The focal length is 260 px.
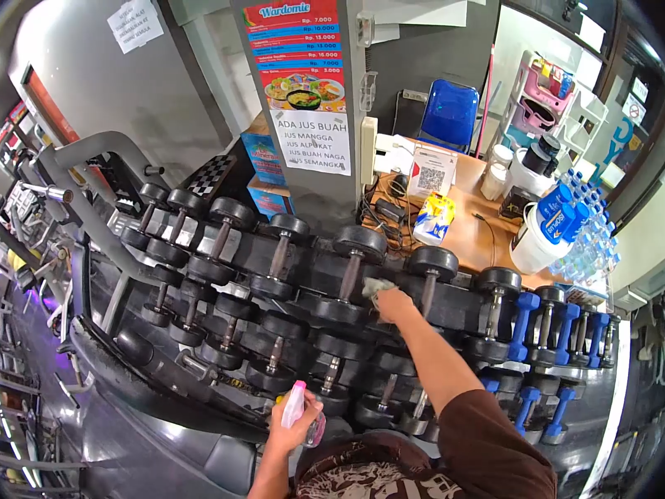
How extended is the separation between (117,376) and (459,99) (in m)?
2.086

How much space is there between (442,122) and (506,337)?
1.535 metres

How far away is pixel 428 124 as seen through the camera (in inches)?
64.62

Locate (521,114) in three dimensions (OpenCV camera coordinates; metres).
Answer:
(1.406, -0.991, 1.305)

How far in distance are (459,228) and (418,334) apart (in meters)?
0.542

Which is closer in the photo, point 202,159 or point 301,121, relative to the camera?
point 301,121

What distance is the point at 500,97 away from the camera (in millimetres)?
2711

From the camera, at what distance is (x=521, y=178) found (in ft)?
2.529

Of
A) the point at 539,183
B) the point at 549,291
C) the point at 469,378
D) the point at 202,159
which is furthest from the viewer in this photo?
the point at 202,159

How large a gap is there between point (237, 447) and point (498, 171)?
1697 mm

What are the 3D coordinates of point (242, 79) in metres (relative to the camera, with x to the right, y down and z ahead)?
(-0.360, -0.703, 0.840)

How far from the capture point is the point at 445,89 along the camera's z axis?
1452mm

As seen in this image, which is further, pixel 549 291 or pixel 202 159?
pixel 202 159

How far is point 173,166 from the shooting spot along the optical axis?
135.5cm

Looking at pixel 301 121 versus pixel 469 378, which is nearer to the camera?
pixel 469 378

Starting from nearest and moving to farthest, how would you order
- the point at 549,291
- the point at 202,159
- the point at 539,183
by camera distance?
the point at 549,291 → the point at 539,183 → the point at 202,159

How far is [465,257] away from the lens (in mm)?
792

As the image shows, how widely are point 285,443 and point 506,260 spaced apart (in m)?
0.878

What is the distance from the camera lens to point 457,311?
0.645m

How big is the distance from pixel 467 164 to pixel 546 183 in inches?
15.86

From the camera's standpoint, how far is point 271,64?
0.472m

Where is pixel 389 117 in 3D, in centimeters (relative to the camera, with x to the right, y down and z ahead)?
(51.7, -116.6, 201.8)

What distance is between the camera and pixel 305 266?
30.98 inches
